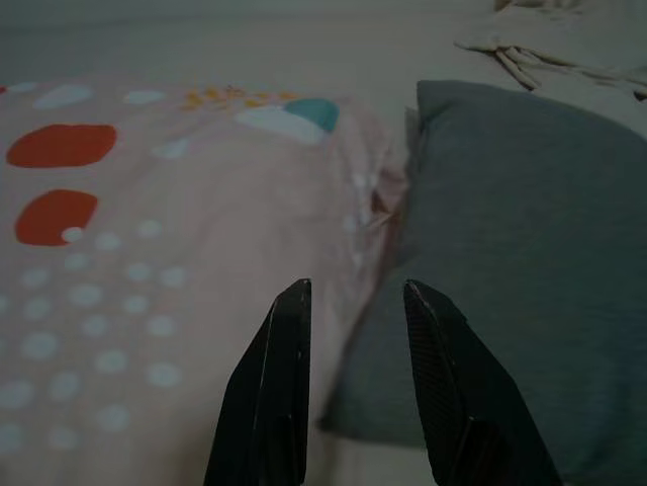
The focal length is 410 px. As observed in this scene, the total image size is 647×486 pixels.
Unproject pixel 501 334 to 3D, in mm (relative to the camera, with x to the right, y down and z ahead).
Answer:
(104, 53, 237)

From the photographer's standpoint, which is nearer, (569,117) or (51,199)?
(51,199)

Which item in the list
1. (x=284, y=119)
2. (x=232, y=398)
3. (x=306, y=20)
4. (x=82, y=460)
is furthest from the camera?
(x=306, y=20)

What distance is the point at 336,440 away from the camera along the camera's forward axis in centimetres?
26.9

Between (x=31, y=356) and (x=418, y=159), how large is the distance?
1.064ft

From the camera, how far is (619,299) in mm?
244

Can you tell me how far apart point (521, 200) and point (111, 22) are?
90.8cm

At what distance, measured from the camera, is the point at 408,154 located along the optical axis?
1.673 ft

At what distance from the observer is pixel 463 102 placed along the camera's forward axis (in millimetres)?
409

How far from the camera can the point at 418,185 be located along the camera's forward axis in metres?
0.345

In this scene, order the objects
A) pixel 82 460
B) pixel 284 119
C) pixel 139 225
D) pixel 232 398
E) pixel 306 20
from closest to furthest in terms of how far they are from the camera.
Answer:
pixel 232 398 → pixel 82 460 → pixel 139 225 → pixel 284 119 → pixel 306 20

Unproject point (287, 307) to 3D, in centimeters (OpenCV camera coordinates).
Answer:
(-0.8, 1.5, 9.4)

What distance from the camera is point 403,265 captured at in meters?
0.286

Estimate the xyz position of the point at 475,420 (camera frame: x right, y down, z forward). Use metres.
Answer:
(0.025, 0.029, 0.067)

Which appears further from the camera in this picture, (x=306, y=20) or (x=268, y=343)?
(x=306, y=20)

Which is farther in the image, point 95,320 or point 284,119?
point 284,119

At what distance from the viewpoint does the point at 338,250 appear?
303 mm

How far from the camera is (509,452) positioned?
0.208ft

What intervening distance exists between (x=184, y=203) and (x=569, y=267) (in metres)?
0.247

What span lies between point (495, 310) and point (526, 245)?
0.181 ft

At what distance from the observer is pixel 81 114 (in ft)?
1.044

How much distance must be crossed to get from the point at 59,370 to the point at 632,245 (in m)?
0.347

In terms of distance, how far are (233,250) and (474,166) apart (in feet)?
0.673
